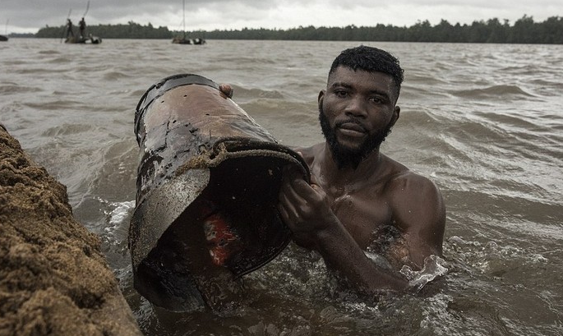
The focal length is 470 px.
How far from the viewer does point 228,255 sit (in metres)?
2.12

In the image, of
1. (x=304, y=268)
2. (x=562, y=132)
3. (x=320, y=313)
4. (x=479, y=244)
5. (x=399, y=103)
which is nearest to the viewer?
(x=320, y=313)

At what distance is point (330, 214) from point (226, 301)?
0.62 meters

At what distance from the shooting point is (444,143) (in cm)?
618

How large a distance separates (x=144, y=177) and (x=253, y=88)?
25.5ft

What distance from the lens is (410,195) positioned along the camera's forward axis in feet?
9.40

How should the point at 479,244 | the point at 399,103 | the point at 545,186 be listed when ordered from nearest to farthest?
1. the point at 479,244
2. the point at 545,186
3. the point at 399,103

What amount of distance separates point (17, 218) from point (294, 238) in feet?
6.23

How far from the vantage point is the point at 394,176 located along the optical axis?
3.05m

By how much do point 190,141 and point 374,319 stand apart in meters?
1.23

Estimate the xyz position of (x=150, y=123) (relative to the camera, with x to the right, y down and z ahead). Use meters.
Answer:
(-0.64, -0.22, 2.30)

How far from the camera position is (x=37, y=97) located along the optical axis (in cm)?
835

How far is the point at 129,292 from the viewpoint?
7.99 ft

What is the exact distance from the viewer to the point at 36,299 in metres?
1.03

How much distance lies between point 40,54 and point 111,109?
15.0 m

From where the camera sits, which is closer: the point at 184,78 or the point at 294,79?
the point at 184,78

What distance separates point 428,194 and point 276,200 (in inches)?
41.3

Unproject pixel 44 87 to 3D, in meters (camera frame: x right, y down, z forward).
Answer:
(-4.91, -1.67, 9.67)

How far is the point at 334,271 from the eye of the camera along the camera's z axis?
2473 mm

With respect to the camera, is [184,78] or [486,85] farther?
[486,85]

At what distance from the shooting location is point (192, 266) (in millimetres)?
1996

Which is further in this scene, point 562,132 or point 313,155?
point 562,132

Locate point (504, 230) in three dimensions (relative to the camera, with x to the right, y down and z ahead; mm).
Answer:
(1783, 499, 3790)
